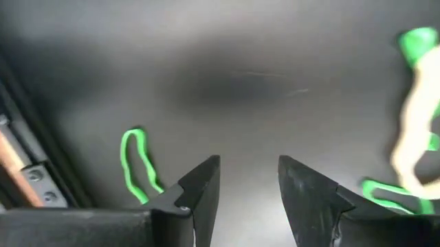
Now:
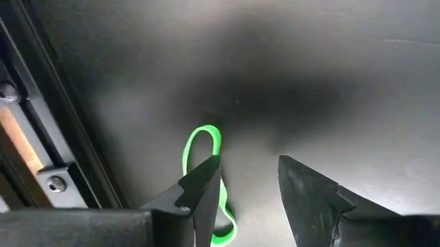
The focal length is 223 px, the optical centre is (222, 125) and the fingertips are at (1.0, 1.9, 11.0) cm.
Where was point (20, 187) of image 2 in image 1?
[4, 186]
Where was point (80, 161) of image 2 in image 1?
[52, 159]
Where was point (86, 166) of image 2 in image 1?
[55, 162]
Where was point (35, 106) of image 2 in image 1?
[18, 126]
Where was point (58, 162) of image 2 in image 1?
[35, 161]
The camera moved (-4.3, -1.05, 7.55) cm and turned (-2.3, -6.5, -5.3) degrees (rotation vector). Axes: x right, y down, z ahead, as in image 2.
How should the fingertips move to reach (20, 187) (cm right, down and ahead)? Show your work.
In image 1: (4, 186)
Lens distortion: small
With the camera's turn undone = (4, 186) rotated by (2.3, 6.5, 5.3) degrees = (46, 154)
Parallax in y = 154 - 187 = -33 px
Pixels from centre = 154 - 125 = 29 px
Depth = (focal length * move down - pixels from centre * move ahead) / parallax = (223 * (-1.05) - 29 * 7.55) / (-33) = (-234.15 - 218.95) / (-33) = -453.1 / (-33) = 13.7 cm
Right of the camera = (x - centre x) * depth / focal length = (20 - 222) * 13.7 / 223 = -12.4 cm
Down from the camera = (y - centre y) * depth / focal length = (187 - 125) * 13.7 / 223 = 3.8 cm
From the fingertips = (right, down, depth) - fingertips = (-12.4, 3.8, 13.7) - (1.0, 1.9, 11.0) = (-13.4, 1.9, 2.7) cm
Between the fingers? no
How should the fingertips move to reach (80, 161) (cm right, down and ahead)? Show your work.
In image 1: (52, 159)
Lens distortion: small
With the camera's turn undone = (52, 159) rotated by (2.3, 6.5, 5.3) degrees = (88, 134)
Parallax in y = 134 - 161 = -27 px
Pixels from centre = 134 - 125 = 9 px
Depth = (focal length * move down - pixels from centre * move ahead) / parallax = (223 * (-1.05) - 9 * 7.55) / (-27) = (-234.15 - 67.95) / (-27) = -302.1 / (-27) = 11.2 cm
Right of the camera = (x - centre x) * depth / focal length = (80 - 222) * 11.2 / 223 = -7.1 cm
Down from the camera = (y - centre y) * depth / focal length = (161 - 125) * 11.2 / 223 = 1.8 cm
From the fingertips = (right, down, depth) - fingertips = (-7.1, 1.8, 11.2) - (1.0, 1.9, 11.0) = (-8.1, -0.1, 0.2) cm
Between the fingers? no
